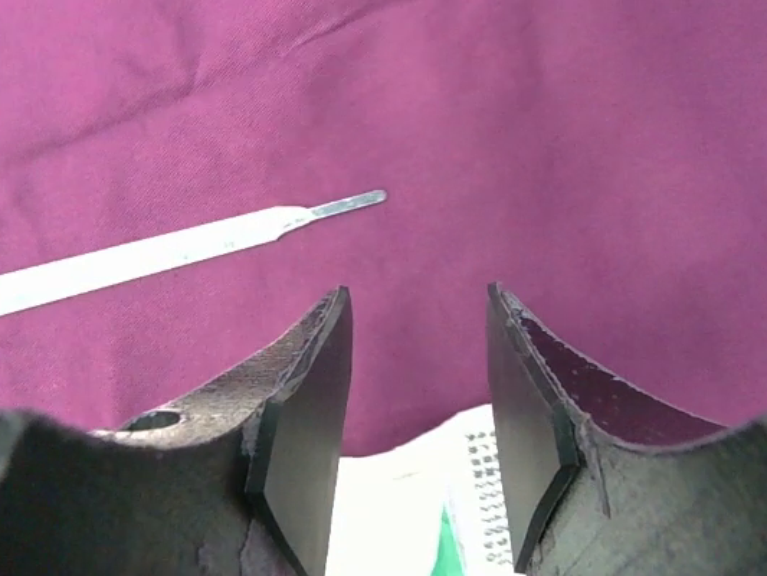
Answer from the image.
- How much do the fingers need to go left or right to get in line with the thin metal instrument at column 13, row 291?
- left 116 millimeters
- Please estimate how far the thin metal instrument at column 13, row 291 lies ahead of the gripper tips along its pointing axis.
- 17 millimeters
